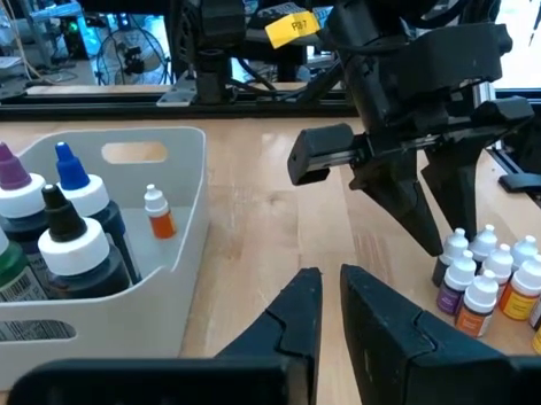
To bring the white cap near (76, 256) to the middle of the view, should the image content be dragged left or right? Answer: Right
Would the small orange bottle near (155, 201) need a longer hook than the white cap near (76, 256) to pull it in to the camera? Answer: Yes
